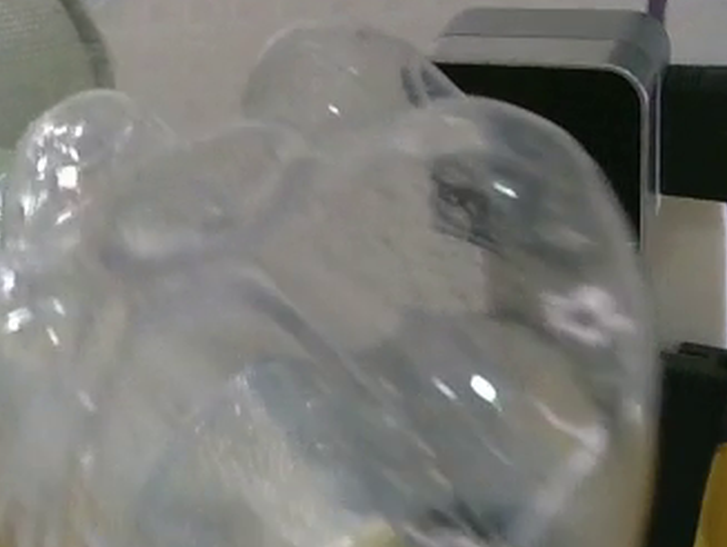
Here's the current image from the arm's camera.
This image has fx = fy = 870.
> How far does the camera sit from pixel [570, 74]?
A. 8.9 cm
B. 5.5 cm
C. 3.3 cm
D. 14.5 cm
D. 14.5 cm
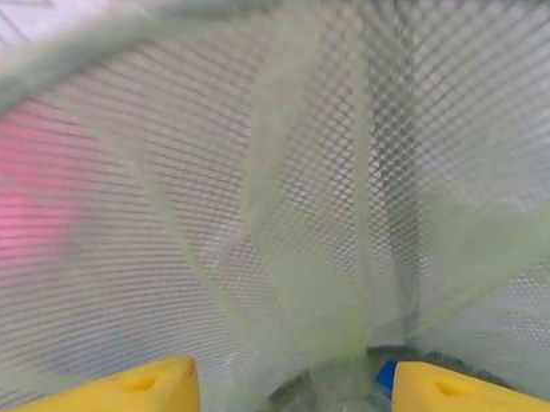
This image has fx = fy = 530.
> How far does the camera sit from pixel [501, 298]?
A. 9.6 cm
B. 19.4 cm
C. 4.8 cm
B. 19.4 cm
